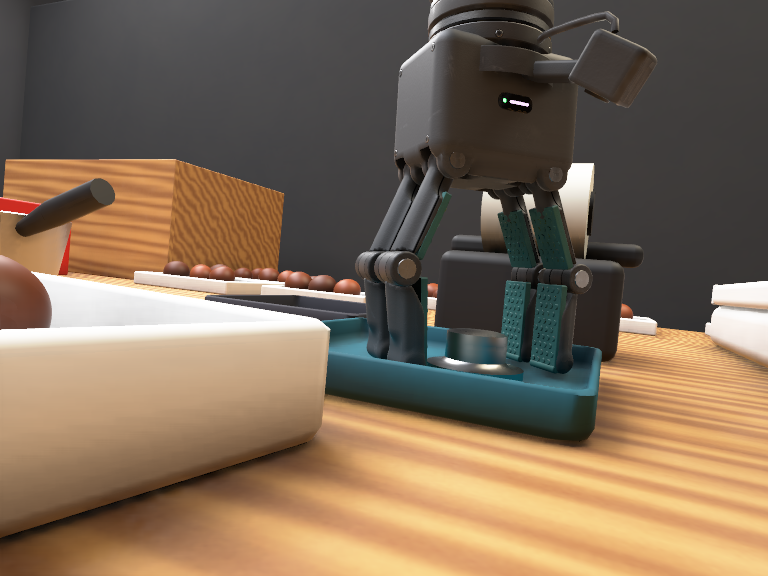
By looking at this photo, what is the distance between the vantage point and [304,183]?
1.36 metres

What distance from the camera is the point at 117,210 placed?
93.0 centimetres

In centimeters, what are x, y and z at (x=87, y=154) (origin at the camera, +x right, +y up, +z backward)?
(-95.2, 42.9, -168.3)

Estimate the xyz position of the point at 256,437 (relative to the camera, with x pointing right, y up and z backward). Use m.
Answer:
(-0.031, -0.036, -0.128)

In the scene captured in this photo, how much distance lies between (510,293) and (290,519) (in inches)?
9.06

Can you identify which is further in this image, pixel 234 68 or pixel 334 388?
pixel 234 68

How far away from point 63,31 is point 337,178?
1178 millimetres

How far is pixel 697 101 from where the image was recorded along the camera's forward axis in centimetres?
101.6

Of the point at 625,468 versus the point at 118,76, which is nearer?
the point at 625,468

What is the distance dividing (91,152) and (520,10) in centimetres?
177.2

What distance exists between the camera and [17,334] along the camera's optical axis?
85 mm

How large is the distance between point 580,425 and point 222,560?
0.400 ft

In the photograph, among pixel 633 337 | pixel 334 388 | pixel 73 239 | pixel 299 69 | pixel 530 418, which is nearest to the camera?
pixel 530 418

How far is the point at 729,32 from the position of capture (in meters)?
1.00

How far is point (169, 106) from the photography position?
154.9 cm

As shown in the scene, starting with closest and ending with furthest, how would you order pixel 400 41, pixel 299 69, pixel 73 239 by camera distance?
pixel 73 239 → pixel 400 41 → pixel 299 69

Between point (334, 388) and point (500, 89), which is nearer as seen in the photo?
point (334, 388)

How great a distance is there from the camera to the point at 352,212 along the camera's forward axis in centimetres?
130.7

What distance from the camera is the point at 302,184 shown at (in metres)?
1.36

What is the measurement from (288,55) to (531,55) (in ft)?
4.24

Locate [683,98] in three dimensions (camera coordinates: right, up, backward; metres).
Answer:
(0.586, 0.371, -1.026)

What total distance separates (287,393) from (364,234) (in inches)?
46.03

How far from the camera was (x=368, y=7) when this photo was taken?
4.254ft
